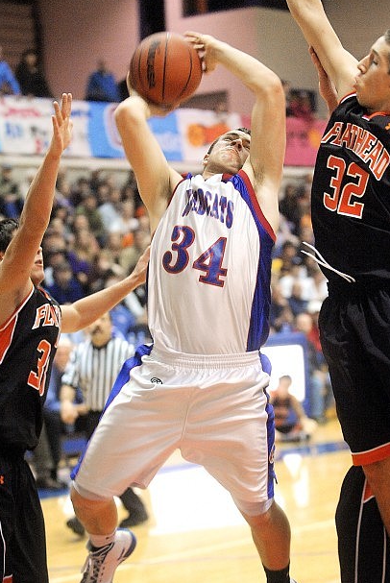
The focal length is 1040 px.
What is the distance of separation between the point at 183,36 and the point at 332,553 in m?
4.48

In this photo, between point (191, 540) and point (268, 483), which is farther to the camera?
point (191, 540)

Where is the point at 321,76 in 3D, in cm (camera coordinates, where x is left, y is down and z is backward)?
(-55, -94, -458)

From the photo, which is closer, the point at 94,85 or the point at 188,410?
the point at 188,410

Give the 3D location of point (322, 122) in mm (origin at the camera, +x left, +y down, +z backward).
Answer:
(-2332, -3096, -19077)

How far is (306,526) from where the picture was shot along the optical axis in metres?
8.51

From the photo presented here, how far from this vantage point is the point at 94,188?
16.5 m

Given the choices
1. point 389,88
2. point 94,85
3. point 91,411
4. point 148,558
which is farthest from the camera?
point 94,85

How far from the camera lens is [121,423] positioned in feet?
13.5

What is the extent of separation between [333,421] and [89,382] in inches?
273

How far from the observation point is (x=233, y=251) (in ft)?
13.8

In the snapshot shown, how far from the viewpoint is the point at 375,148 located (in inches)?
155

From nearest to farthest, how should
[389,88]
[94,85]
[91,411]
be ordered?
[389,88] < [91,411] < [94,85]

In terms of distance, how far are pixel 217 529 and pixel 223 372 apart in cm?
477

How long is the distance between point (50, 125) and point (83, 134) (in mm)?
1001

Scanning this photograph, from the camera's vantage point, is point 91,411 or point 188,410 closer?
point 188,410

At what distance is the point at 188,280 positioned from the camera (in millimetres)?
4154

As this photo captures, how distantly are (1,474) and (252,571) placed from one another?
11.2 feet

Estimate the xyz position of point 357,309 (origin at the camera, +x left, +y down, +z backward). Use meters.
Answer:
(-0.62, 0.07, -3.98)

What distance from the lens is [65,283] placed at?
13191mm

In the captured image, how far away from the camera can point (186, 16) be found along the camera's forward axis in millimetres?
20738

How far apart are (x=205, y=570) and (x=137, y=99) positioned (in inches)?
159

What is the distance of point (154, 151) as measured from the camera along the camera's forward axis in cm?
432
